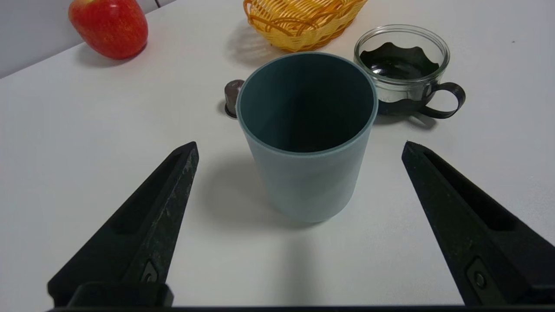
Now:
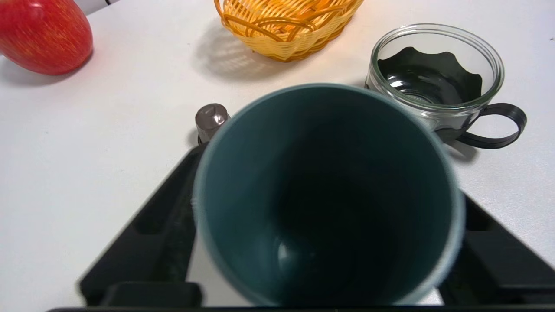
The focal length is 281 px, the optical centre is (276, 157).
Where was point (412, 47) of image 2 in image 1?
[390, 43]
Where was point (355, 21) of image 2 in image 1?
[354, 24]
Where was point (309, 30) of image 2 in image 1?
[313, 28]
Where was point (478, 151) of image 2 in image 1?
[436, 122]
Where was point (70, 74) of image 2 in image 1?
[129, 59]
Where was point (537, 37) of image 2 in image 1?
[500, 40]
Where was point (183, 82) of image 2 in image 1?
[215, 67]
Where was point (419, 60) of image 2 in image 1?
[395, 52]
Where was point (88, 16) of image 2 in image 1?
[145, 15]
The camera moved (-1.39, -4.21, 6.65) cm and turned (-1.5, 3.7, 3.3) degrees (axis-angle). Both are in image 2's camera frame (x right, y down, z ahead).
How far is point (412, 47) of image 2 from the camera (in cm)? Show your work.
In image 1: (390, 43)
Lens distortion: small
Without the rotation = (390, 43) rotated by (1.5, -3.7, -3.3) degrees = (364, 31)
Disparity in x = 364 - 412 = -48 px
Pixels from centre = 364 - 276 = 88 px
Depth = (focal length × move right - pixels from centre × move ahead) / disparity = (281 × (-1.39) - 88 × 6.65) / (-48) = (-390.59 - 585.2) / (-48) = -975.79 / (-48) = 20.3 cm
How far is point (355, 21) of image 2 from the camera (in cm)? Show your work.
In image 1: (354, 24)
Lens distortion: small
Without the rotation = (354, 24) rotated by (1.5, -3.7, -3.3) degrees = (328, 13)
Disparity in x = 328 - 355 = -27 px
Pixels from centre = 328 - 276 = 52 px
Depth = (focal length × move right - pixels from centre × move ahead) / disparity = (281 × (-1.39) - 52 × 6.65) / (-27) = (-390.59 - 345.8) / (-27) = -736.39 / (-27) = 27.3 cm
